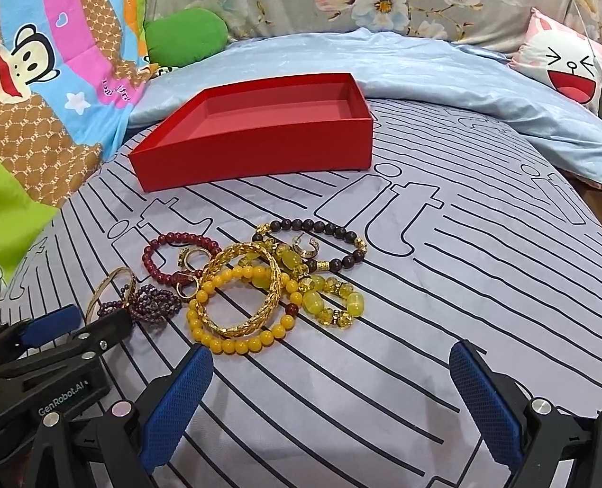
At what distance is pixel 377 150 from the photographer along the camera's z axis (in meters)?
0.29

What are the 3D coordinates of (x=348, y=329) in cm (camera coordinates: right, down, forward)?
(2.5, 4.6, 15.0)

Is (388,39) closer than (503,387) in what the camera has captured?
No

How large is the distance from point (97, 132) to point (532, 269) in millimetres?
651

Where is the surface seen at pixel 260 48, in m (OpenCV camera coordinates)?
(-0.156, -0.670, 0.840)

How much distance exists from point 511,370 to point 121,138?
623 mm

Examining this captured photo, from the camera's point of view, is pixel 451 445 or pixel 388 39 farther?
pixel 388 39

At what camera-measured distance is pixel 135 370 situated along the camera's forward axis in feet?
0.47

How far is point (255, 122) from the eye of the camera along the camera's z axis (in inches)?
15.04

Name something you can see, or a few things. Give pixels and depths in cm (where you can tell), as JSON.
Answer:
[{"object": "gold chain bangle", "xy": [242, 291]}, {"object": "white-pink pillow", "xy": [567, 65]}, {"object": "light blue blanket", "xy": [424, 69], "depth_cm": 50.0}, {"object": "green cushion", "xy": [185, 36], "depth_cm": 80.3}, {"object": "dark brown bead bracelet", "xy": [316, 242]}]

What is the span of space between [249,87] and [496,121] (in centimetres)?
40.4

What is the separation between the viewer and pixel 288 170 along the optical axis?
0.863 ft

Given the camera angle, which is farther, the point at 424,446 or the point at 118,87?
the point at 118,87

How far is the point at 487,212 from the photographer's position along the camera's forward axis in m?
0.20

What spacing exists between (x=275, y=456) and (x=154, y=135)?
0.33 m

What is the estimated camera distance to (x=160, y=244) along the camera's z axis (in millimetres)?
220

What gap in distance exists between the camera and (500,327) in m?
0.13

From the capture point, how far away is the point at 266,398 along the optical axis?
0.419 feet
